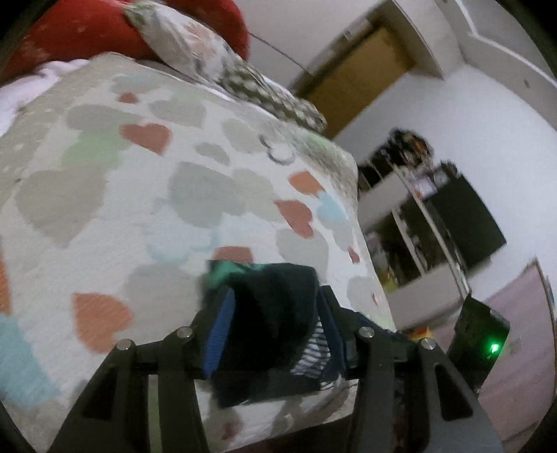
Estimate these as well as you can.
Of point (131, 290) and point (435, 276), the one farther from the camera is point (435, 276).
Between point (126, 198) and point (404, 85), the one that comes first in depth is point (126, 198).
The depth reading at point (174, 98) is fourteen inches.
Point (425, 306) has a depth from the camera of forty-three inches.
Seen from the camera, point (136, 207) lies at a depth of eight inches.
